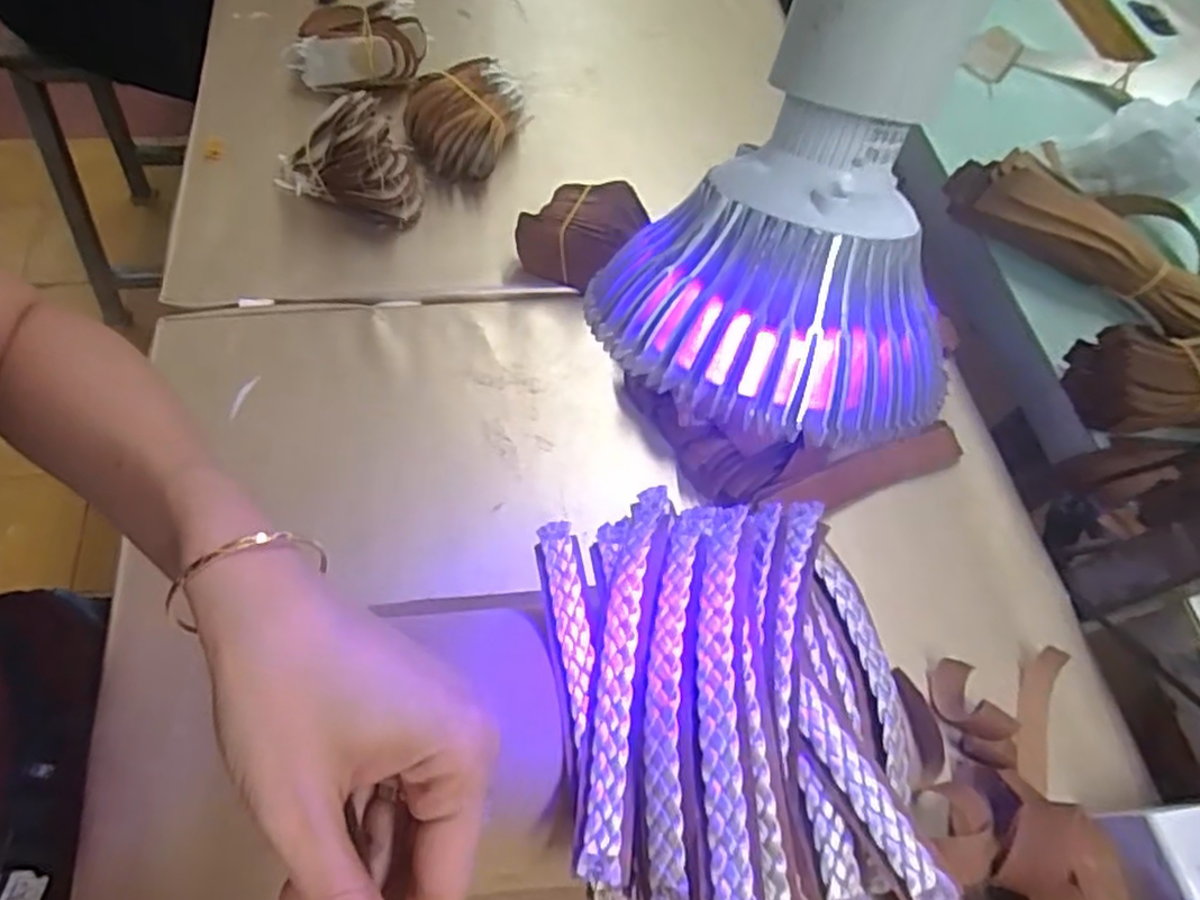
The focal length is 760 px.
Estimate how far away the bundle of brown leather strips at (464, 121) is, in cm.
58.7
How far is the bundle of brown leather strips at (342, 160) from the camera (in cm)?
54.8
